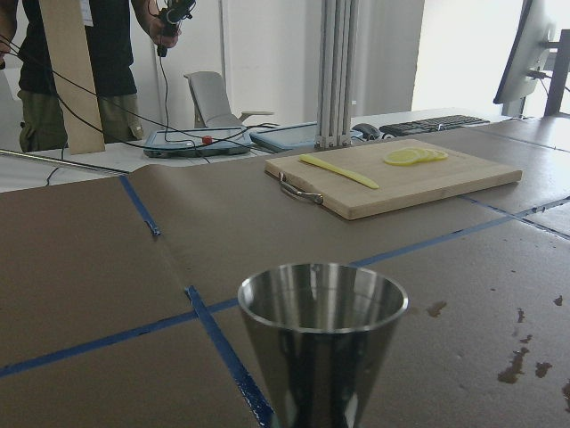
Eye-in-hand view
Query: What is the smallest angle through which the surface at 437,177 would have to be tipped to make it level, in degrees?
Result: Roughly 1 degree.
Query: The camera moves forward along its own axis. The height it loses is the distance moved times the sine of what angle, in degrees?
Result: Roughly 23 degrees.
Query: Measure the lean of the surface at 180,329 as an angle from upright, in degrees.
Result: Roughly 90 degrees.
